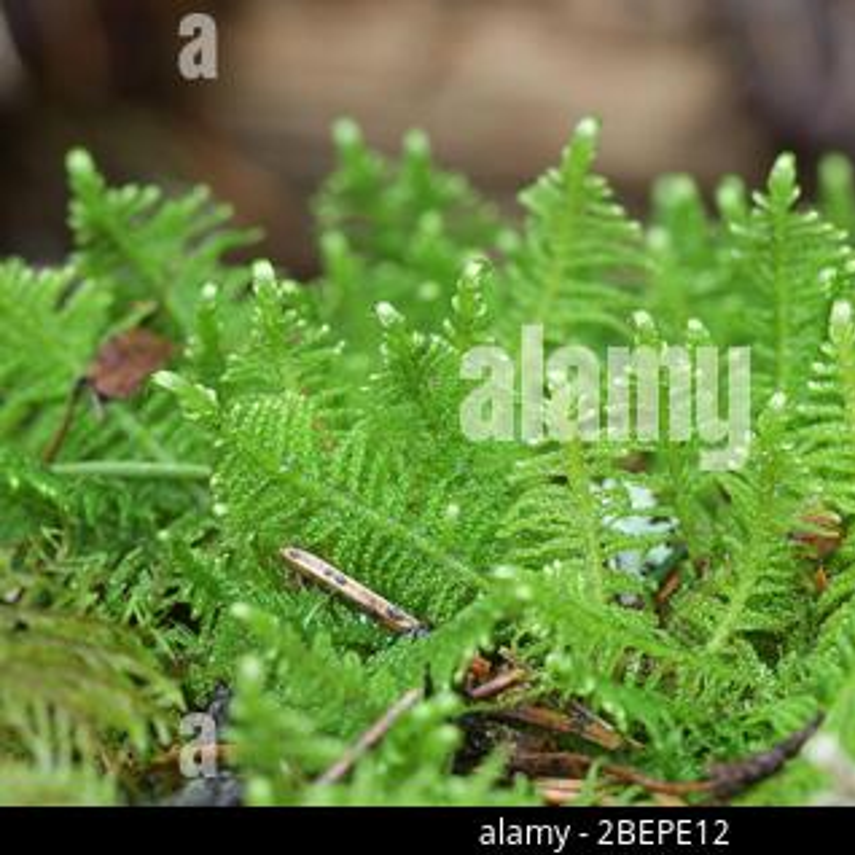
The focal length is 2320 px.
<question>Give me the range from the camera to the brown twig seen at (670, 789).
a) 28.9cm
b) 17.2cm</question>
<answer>a</answer>
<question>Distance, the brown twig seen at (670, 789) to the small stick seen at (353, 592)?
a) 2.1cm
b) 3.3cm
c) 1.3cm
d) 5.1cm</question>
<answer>d</answer>
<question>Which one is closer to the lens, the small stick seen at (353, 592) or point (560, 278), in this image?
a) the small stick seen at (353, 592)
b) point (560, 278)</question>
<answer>a</answer>
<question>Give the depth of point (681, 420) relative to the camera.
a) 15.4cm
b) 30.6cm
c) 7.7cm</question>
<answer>b</answer>
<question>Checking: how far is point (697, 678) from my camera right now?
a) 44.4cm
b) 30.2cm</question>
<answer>b</answer>
